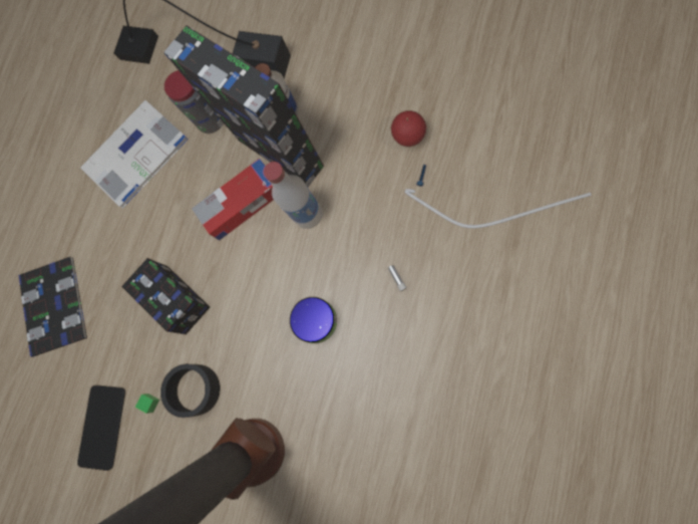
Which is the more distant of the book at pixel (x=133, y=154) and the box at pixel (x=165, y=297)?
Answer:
The book.
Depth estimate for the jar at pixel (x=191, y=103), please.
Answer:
1000 mm.
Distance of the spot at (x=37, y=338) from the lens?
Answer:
1077 mm.
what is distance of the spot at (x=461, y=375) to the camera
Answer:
937 mm.
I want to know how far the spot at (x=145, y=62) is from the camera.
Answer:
1178 mm.
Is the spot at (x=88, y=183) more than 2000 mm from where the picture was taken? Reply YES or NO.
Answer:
NO.
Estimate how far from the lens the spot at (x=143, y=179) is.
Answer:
1110 mm.
